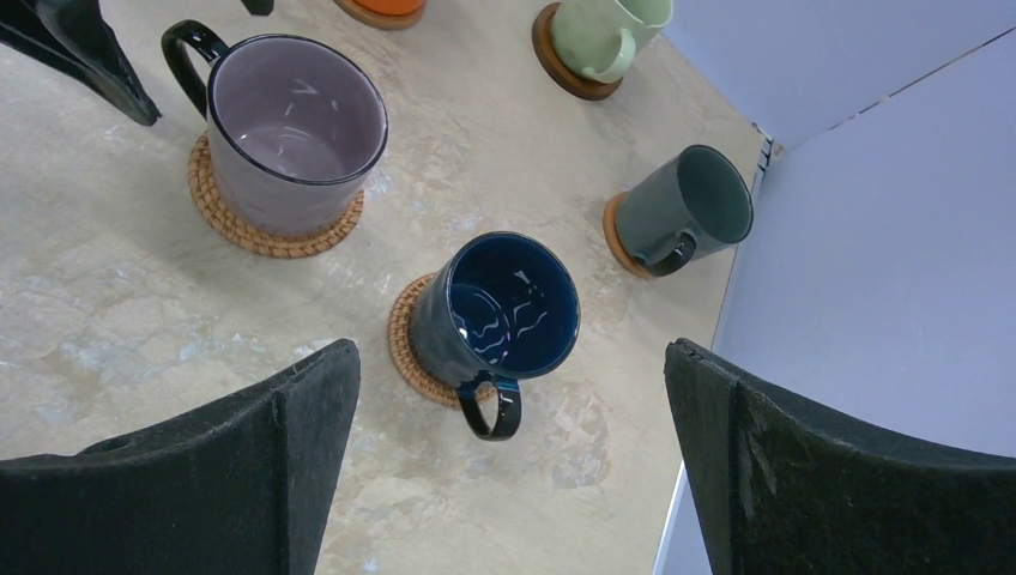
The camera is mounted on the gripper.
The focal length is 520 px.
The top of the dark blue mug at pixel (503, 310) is 9 cm above the table.
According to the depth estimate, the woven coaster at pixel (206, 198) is 32 cm from the camera.
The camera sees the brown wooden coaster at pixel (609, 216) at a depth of 48 cm.
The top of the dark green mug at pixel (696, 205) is 9 cm above the table.
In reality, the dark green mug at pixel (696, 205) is 8 cm wide.
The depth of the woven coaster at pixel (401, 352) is 35 cm.
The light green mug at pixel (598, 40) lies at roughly 47 cm from the camera.
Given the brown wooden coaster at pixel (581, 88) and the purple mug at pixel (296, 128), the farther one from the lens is the brown wooden coaster.
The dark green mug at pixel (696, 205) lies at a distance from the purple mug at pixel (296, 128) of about 33 cm.
